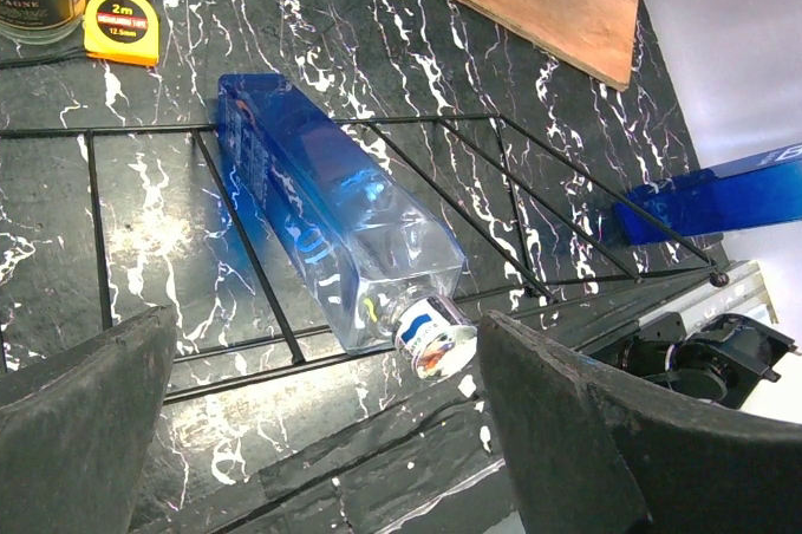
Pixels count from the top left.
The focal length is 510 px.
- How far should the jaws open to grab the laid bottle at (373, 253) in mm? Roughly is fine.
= 75
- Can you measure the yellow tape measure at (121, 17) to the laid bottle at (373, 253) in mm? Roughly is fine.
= 321
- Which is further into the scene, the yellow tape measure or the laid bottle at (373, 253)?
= yellow tape measure
